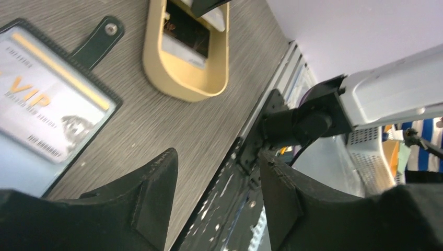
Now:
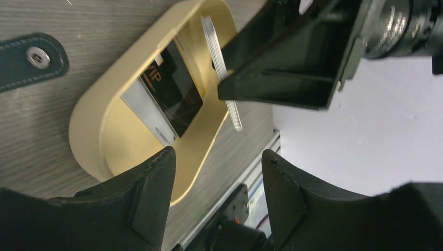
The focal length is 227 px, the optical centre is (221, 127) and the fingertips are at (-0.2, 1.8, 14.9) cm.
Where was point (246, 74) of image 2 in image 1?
out of view
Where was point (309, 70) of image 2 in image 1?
out of view
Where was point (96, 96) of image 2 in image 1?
[150, 54]
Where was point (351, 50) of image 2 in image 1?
out of view
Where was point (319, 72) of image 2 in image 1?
out of view
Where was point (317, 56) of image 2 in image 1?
out of view
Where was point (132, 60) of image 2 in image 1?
[154, 23]
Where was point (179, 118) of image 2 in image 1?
[200, 47]
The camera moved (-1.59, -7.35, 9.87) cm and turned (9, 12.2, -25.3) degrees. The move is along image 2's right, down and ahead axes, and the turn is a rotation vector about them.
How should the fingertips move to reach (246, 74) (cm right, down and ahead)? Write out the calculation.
Same point in image 1: out of view, so can't triangulate
Depth ≈ 15.9 cm
Right of the camera = (x − centre x) × depth / focal length = (246 − 221) × 15.9 / 227 = 1.8 cm
Down from the camera = (y − centre y) × depth / focal length = (74 − 127) × 15.9 / 227 = -3.7 cm
Offset = (right, down, depth) − fingertips = (1.8, -3.7, 15.9) − (-0.2, 1.8, 14.9) = (2.0, -5.5, 1.0) cm
Would the fingertips close on that exact spot? no
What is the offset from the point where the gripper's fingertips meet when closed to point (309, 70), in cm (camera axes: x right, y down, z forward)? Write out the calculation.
Same point in image 1: out of view, so can't triangulate
Depth ≈ 15.9 cm
Right of the camera = (x − centre x) × depth / focal length = (309 − 221) × 15.9 / 227 = 6.2 cm
Down from the camera = (y − centre y) × depth / focal length = (70 − 127) × 15.9 / 227 = -4.0 cm
Offset = (right, down, depth) − fingertips = (6.2, -4.0, 15.9) − (-0.2, 1.8, 14.9) = (6.4, -5.8, 1.0) cm
Would the fingertips close on that exact spot? no
